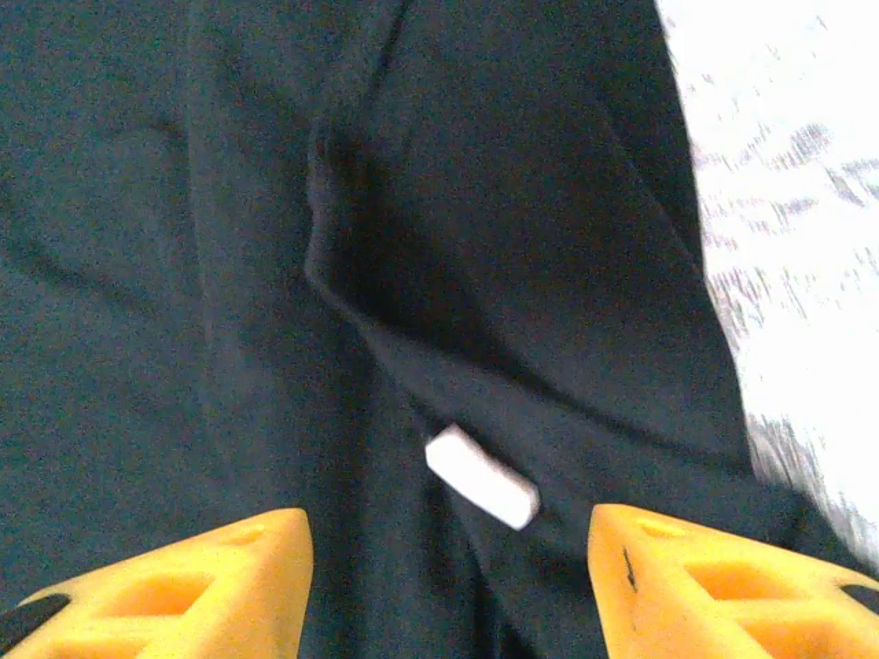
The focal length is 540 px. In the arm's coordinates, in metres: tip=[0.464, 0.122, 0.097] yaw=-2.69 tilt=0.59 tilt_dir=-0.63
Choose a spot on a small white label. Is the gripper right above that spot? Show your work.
Small white label: at (481, 478)
Going straight down, the gripper lands at: (514, 466)
Gap right in the picture ≈ -0.009 m
Gap up in the picture ≈ -0.003 m
Picture right, in the arm's axes = (cos(yaw), sin(yaw)) = (cos(-2.69), sin(-2.69)) = (-0.900, -0.436)
Picture up, in the arm's axes = (-sin(yaw), cos(yaw)) = (0.436, -0.900)
Move = gap right × picture right + gap up × picture up = -0.009 × (-0.900, -0.436) + (-0.003) × (0.436, -0.900) = (0.007, 0.007) m
Target = tip + move = (0.464, 0.122) + (0.007, 0.007) = (0.471, 0.129) m
Distance to move = √(0.007² + 0.007²) = 0.010 m
Lined up (within 0.02 m)? 0.010 < 0.02, so yes
